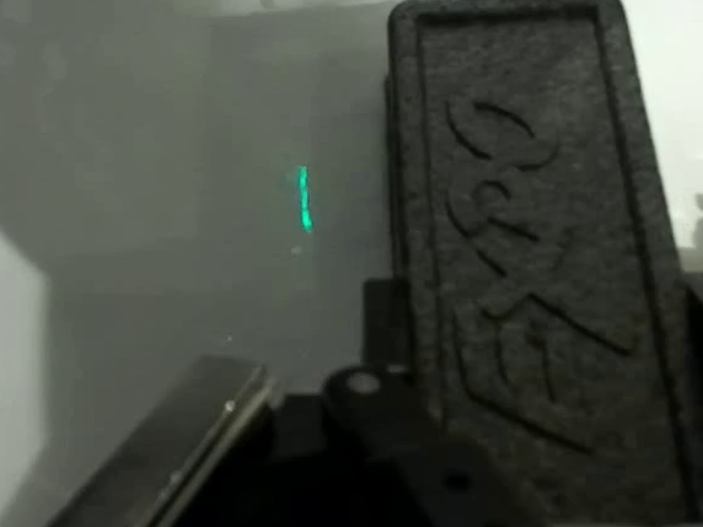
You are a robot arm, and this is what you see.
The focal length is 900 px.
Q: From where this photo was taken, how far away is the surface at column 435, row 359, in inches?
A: Somewhere near 5.9in.
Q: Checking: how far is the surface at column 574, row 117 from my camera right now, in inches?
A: Estimated at 6.9in.
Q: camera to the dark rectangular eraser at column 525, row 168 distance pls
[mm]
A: Maybe 171mm.
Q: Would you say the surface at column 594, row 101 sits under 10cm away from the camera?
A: Nope
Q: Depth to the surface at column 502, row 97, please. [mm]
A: 178mm or so.
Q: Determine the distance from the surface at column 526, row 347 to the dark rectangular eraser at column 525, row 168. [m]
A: I get 0.038m.
